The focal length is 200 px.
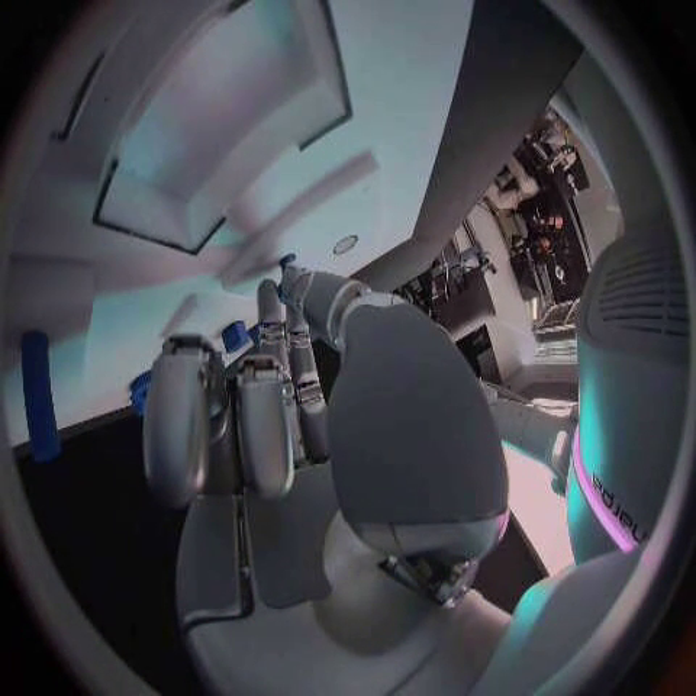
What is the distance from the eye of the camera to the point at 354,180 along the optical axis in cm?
9.5

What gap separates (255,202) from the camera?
0.074 metres

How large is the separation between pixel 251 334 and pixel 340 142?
178mm

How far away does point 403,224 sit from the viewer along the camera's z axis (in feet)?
0.610

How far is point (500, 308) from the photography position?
2.383 m

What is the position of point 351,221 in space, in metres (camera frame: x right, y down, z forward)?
(0.007, -0.074, 0.131)

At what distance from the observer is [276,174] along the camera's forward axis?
2.63 inches

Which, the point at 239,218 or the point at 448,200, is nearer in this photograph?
the point at 239,218

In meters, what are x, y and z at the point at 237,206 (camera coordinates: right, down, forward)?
(-0.046, -0.049, 0.070)

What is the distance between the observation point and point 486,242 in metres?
2.315

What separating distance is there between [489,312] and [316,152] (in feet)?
5.393

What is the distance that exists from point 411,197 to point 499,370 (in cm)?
337.7

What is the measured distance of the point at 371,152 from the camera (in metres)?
0.082

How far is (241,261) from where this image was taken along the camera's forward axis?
4.12 inches

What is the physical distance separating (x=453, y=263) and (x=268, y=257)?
1.550 meters

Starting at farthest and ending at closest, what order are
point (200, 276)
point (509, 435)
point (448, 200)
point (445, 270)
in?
1. point (445, 270)
2. point (509, 435)
3. point (448, 200)
4. point (200, 276)

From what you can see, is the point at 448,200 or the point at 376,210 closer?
the point at 376,210

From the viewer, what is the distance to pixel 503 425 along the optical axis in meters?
0.347

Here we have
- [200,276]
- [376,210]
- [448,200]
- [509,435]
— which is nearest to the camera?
[200,276]

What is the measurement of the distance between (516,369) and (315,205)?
3.577 meters

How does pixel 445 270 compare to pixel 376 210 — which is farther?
pixel 445 270

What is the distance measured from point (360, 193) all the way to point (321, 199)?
0.030 meters

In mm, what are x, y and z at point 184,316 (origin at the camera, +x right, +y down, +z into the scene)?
(-111, -17, 110)
